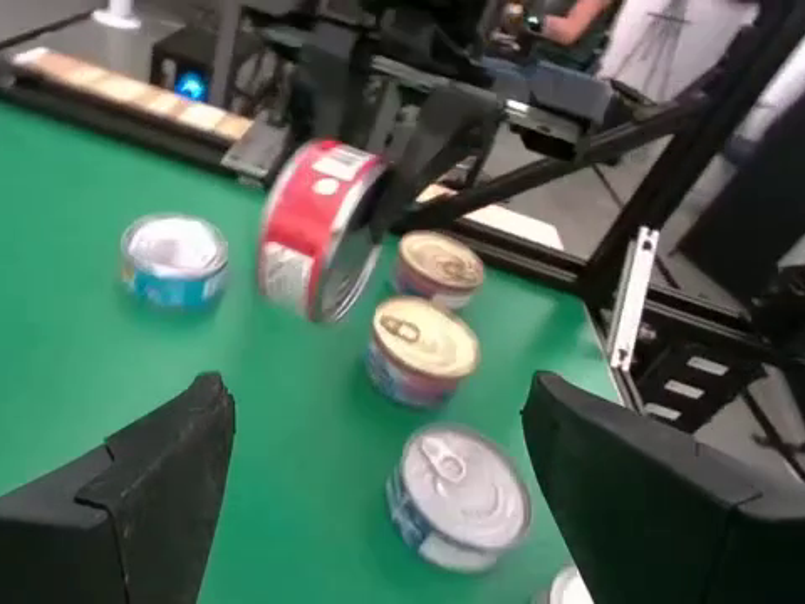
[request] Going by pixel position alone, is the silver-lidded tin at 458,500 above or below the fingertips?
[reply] below
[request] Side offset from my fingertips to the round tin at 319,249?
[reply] left 1.4 cm
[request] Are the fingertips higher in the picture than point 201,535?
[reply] yes
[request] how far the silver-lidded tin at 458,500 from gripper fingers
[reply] 24.3 cm
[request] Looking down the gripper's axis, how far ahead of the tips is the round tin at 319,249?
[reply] 11.6 cm
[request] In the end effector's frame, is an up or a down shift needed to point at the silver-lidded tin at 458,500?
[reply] down
